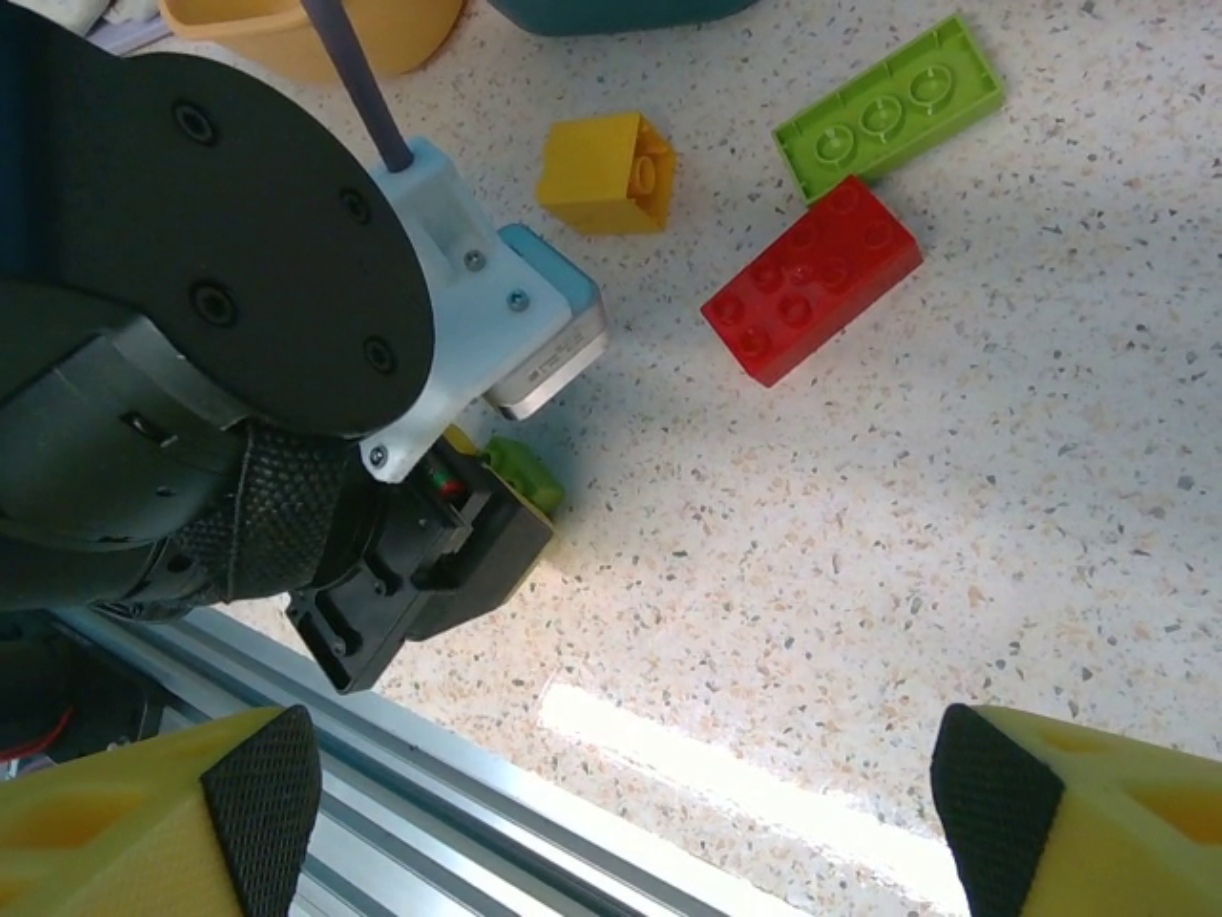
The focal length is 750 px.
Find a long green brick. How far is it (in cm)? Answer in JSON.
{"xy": [936, 86], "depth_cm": 23.2}
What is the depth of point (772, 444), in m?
0.25
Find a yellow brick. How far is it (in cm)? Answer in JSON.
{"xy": [608, 167], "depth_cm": 26.2}
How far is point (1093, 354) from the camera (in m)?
0.21
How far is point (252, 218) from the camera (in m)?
0.10
